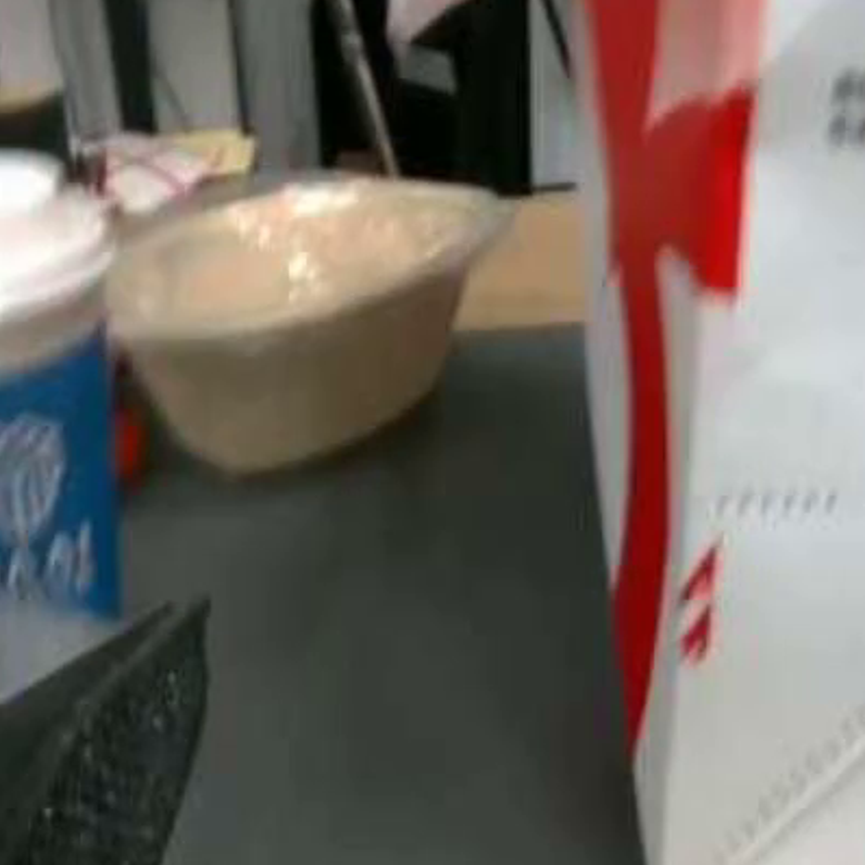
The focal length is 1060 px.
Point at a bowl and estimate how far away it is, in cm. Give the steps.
Position in the image: (329, 329)
Edges: (138, 368), (470, 266)
Span in pixels = sqrt((470 - 138)^2 + (368 - 266)^2) = 347 px
Real span: about 14.7 cm
Distance = focal length * real span / span in pixels = 1060 * 14.7 / 347 = 44.9 cm
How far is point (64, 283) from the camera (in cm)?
30.2
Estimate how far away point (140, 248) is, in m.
0.496
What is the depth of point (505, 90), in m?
2.361
